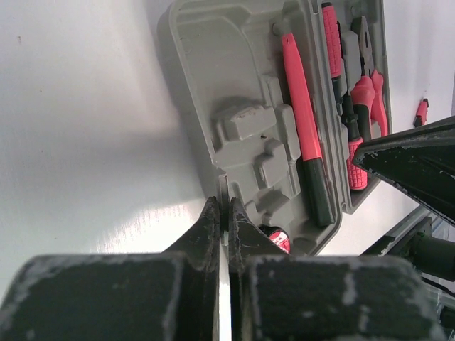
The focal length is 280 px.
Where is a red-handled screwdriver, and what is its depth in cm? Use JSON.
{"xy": [306, 124], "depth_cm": 20.5}
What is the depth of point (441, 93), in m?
0.539
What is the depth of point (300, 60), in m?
0.192
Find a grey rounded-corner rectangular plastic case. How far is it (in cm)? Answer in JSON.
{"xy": [220, 45], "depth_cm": 17.0}
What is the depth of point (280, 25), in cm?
20.1
